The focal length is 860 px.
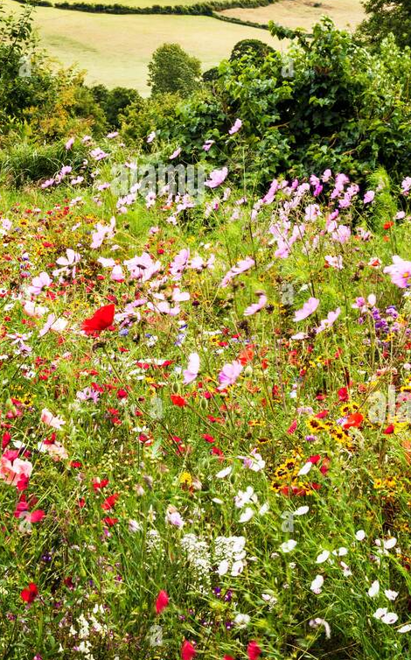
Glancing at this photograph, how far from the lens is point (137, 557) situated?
299 centimetres

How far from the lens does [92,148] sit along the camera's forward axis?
40.7 ft

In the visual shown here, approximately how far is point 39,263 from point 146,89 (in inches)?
1785

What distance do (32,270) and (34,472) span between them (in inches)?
105

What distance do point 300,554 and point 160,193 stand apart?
585cm

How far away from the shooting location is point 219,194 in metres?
8.46

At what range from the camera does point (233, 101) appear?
965 cm

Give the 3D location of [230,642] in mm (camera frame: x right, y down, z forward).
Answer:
(73, 954, 2798)

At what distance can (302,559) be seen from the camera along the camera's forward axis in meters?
3.02

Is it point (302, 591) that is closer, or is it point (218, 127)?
point (302, 591)

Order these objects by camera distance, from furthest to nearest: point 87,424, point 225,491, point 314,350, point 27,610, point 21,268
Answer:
point 21,268 > point 314,350 > point 87,424 > point 225,491 > point 27,610

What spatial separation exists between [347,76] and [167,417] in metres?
6.50

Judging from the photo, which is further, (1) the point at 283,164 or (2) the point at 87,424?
(1) the point at 283,164

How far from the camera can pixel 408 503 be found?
3.28m

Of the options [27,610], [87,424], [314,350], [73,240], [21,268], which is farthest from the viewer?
[73,240]

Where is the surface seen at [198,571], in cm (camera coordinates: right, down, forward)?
(-3, 80, 300)

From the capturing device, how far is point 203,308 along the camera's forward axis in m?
5.43

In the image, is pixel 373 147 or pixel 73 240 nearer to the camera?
pixel 73 240

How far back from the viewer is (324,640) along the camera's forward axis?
3.07 m

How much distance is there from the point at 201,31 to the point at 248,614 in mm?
60500

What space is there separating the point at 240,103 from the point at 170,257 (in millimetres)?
3986

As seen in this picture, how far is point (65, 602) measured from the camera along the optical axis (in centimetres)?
292

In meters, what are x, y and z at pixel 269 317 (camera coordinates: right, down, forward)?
(0.39, -0.08, 5.27)
